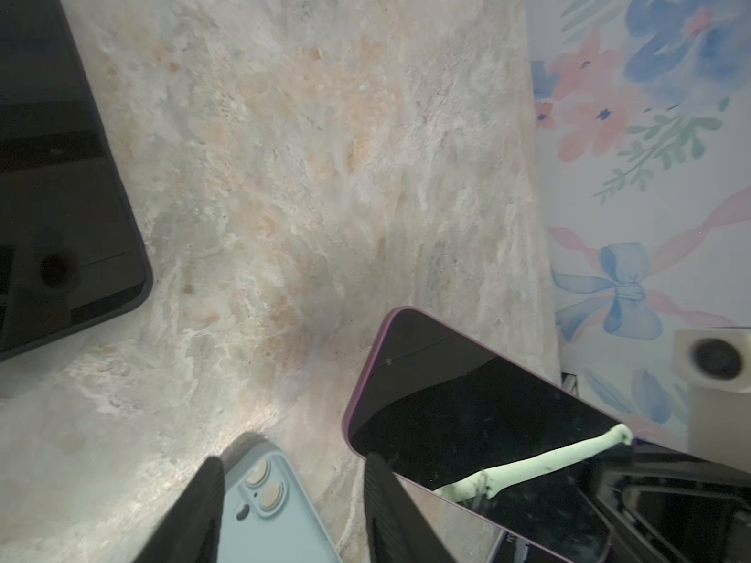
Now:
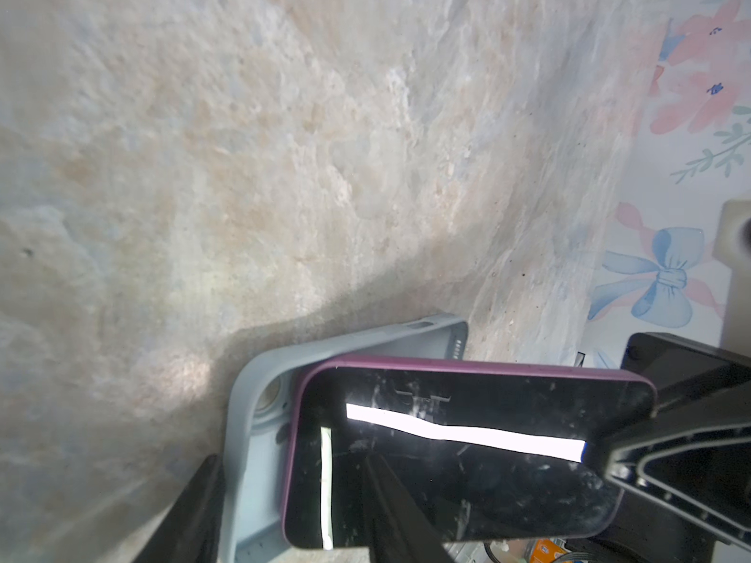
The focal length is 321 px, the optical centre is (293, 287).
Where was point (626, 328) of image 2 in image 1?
[606, 345]
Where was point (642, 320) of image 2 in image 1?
[617, 336]
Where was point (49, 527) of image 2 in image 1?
out of view
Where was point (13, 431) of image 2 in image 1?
out of view
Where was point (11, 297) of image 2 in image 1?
out of view
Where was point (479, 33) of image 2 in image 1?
[241, 345]
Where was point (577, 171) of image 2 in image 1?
[456, 283]
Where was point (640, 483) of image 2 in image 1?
moved
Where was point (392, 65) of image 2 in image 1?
[138, 462]
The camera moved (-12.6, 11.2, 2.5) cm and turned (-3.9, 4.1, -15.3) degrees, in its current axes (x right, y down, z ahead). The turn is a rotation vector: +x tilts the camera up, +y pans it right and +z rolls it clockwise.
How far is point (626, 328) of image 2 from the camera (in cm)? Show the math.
In image 1: (606, 345)
Lens distortion: small
With the camera's turn undone = (606, 345) rotated by (3.9, -4.1, 15.3) degrees = (539, 391)
Shift in x = 539 − 626 = -87 px
Pixels from centre = 539 − 293 = 246 px
Depth = (focal length × move right − pixels from centre × move ahead) ÷ shift = (321 × (-12.6) − 246 × 2.5) ÷ (-87) = (-4044.6 − 615) ÷ (-87) = -4659.6 ÷ (-87) = 53.6 cm
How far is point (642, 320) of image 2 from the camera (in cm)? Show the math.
In image 1: (617, 336)
Lens distortion: small
With the camera's turn undone = (617, 336) rotated by (3.9, -4.1, 15.3) degrees = (550, 386)
Shift in x = 550 − 642 = -92 px
Pixels from centre = 550 − 293 = 257 px
Depth = (focal length × move right − pixels from centre × move ahead) ÷ shift = (321 × (-12.6) − 257 × 2.5) ÷ (-92) = (-4044.6 − 642.5) ÷ (-92) = -4687.1 ÷ (-92) = 50.9 cm
